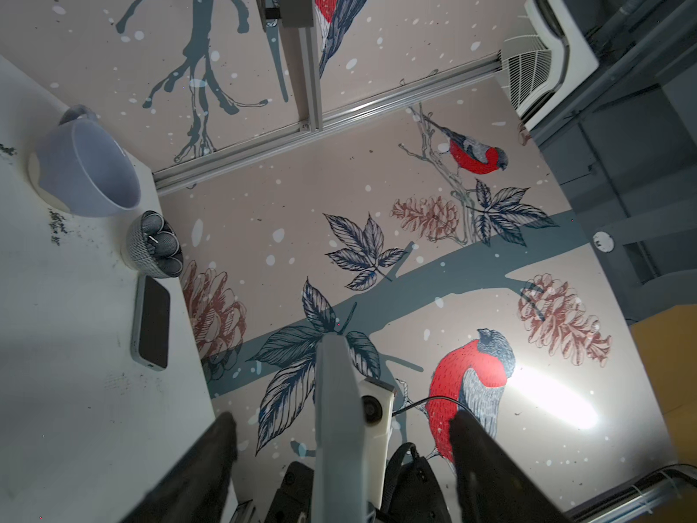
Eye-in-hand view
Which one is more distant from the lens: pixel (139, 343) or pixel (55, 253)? Pixel (139, 343)
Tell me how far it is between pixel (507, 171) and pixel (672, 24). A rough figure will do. 151 centimeters
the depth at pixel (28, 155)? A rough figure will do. 36 centimeters
